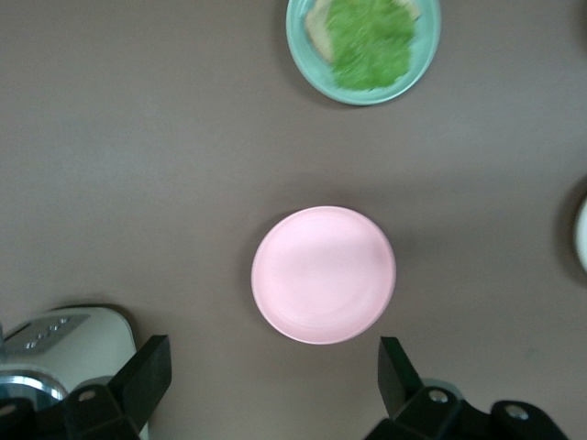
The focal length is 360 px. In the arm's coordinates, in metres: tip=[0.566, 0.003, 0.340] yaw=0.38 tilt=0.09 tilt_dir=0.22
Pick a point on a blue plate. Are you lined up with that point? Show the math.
Blue plate: at (316, 71)
Where the gripper would land: (269, 245)
Gap right in the picture ≈ 0.068 m
Gap up in the picture ≈ 0.231 m
Picture right, in the arm's axes = (cos(yaw), sin(yaw)) = (cos(0.38), sin(0.38)) = (0.929, 0.371)
Picture up, in the arm's axes = (-sin(yaw), cos(yaw)) = (-0.371, 0.929)
Move = gap right × picture right + gap up × picture up = 0.068 × (0.929, 0.371) + 0.231 × (-0.371, 0.929) = (-0.023, 0.240) m
Target = tip + move = (0.566, 0.003) + (-0.023, 0.240) = (0.543, 0.243) m
Length of the move = √((-0.023)² + 0.240²) = 0.241 m
Lined up (within 0.02 m)? 0.241 ≥ 0.02, so no
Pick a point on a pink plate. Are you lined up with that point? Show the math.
Pink plate: at (323, 279)
Where the gripper would land: (269, 245)
Gap right in the picture ≈ 0.077 m
Gap up in the picture ≈ -0.053 m
Picture right, in the arm's axes = (cos(yaw), sin(yaw)) = (cos(0.38), sin(0.38)) = (0.929, 0.371)
Picture up, in the arm's axes = (-sin(yaw), cos(yaw)) = (-0.371, 0.929)
Move = gap right × picture right + gap up × picture up = 0.077 × (0.929, 0.371) + (-0.053) × (-0.371, 0.929) = (0.091, -0.021) m
Target = tip + move = (0.566, 0.003) + (0.091, -0.021) = (0.657, -0.018) m
Length of the move = √(0.091² + (-0.021)²) = 0.093 m
Lined up (within 0.02 m)? 0.093 ≥ 0.02, so no
